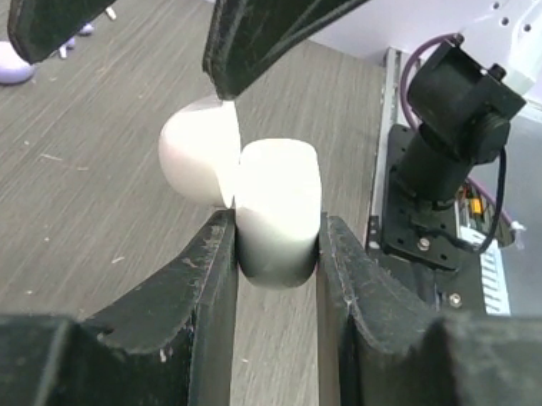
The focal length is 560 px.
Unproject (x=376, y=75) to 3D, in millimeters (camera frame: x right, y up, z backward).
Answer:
(138, 166, -715)

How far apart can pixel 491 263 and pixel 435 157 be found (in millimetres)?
109

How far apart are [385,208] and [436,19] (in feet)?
1.19

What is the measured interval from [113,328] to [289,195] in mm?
58

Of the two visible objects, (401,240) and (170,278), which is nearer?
(170,278)

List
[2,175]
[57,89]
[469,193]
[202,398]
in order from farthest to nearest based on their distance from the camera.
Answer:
[469,193] → [57,89] → [2,175] → [202,398]

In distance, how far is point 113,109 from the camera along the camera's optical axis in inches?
20.22

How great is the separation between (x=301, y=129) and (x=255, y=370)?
0.923 feet

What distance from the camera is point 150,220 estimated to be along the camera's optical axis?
43.0 cm

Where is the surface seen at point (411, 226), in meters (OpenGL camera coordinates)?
(0.125, -0.021, -0.498)

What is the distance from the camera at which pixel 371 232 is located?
493 mm

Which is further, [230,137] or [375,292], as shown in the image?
[230,137]

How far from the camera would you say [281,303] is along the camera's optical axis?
1.346ft

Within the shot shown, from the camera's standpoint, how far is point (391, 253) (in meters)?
0.48

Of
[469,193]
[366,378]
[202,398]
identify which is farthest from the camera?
[469,193]

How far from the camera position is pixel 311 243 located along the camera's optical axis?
129mm

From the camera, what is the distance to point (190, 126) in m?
0.13

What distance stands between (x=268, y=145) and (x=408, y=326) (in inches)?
2.60

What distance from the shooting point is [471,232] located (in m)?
0.53

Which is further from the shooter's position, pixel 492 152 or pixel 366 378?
pixel 492 152

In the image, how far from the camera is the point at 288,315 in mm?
405

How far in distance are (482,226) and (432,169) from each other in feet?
0.29

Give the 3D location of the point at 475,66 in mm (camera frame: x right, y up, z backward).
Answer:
(165, 110, -442)
